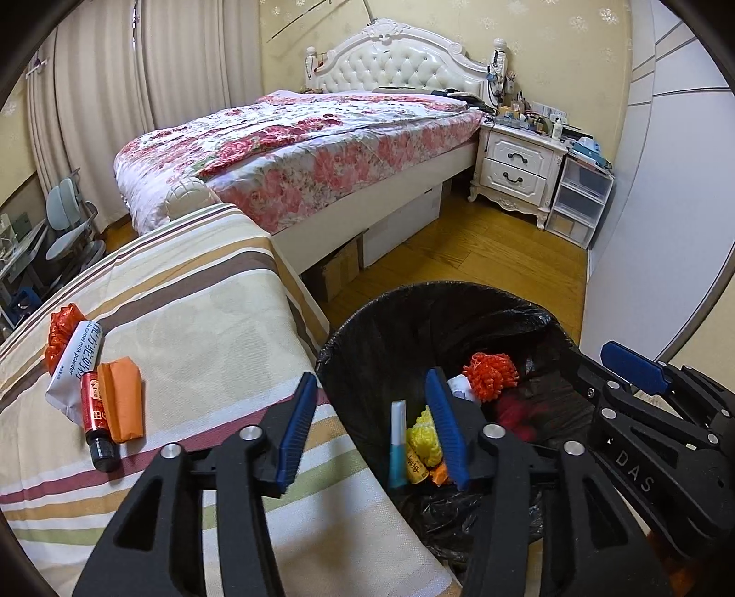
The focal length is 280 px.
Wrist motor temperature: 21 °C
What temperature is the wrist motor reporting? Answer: The wrist motor is reporting 21 °C.
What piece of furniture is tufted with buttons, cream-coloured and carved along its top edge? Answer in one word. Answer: Headboard
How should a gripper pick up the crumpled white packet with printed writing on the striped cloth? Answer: Pinch it gently with light pressure so that it doesn't tear or spill anything inside.
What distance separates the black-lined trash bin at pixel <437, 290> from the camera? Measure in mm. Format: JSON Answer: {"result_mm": 303}
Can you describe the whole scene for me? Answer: This is a bedroom with a wooden floor, pale curtains and a bed with pink and red floral covers. In the foreground, a striped cloth holds a few small items beside a bin lined with a black bag that has colourful things inside. Black gripper arms with blue pads reach into view.
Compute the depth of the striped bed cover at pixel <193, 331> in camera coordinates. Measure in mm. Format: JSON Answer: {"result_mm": 170}
